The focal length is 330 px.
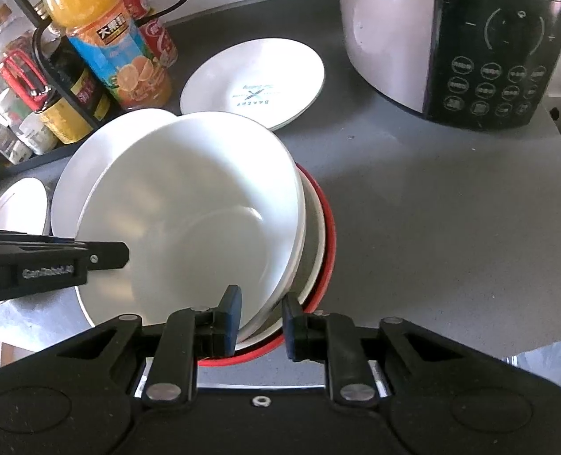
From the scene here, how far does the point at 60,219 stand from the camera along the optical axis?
0.351 m

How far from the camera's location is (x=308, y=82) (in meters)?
0.370

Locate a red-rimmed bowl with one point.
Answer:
(329,255)

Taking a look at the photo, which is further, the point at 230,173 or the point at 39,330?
the point at 39,330

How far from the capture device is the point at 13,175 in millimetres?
483

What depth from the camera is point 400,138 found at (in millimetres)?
335

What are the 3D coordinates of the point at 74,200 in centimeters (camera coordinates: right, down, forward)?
(-27.3, -3.5, 37.4)

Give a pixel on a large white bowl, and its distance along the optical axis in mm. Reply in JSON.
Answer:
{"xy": [190, 212], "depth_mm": 224}

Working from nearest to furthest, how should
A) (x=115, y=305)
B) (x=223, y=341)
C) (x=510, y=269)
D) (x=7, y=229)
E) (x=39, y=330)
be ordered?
(x=223, y=341) < (x=115, y=305) < (x=510, y=269) < (x=39, y=330) < (x=7, y=229)

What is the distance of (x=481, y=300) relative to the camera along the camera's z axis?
0.253 m

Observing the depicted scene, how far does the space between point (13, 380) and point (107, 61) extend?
0.407 metres

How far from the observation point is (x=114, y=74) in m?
0.355

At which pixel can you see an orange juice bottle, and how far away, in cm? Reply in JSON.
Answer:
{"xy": [110, 32], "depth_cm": 30.5}

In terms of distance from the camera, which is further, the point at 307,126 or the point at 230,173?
the point at 307,126

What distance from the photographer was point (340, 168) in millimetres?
336

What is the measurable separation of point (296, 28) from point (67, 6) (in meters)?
0.339

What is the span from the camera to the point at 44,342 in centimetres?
32.3

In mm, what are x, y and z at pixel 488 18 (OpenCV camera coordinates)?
(156, -151, 169)

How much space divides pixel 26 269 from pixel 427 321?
0.286 metres

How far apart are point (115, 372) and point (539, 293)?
338 millimetres

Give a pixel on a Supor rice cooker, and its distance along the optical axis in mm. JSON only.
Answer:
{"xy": [464, 28], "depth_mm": 187}
